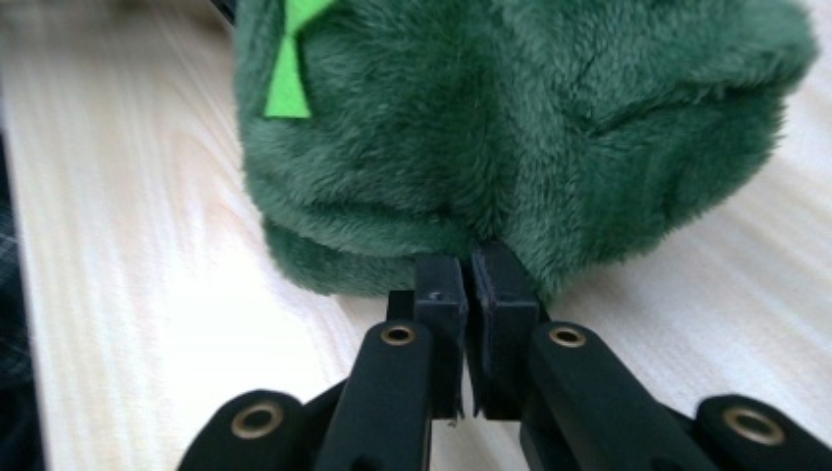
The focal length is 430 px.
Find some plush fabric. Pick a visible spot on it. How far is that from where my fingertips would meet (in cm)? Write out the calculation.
Where the fingertips would meet: pixel (449, 260), depth ≈ 11.2 cm
Plush fabric: pixel (511, 118), depth ≈ 8.0 cm
Forward = object depth - fingertip depth = 8.0 - 11.2 = -3.2 cm
Right of the fingertips ≈ 0.9 cm
Down from the fingertips ≈ -2.8 cm
Total distance = √(forward² + right² + down²) = √((-3.2)² + 0.9² + (-2.8)²) = 4.3 cm
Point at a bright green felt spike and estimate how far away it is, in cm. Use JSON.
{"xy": [289, 67], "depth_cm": 8.7}
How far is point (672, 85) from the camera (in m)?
0.073
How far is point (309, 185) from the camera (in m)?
0.082
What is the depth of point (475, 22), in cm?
7.6
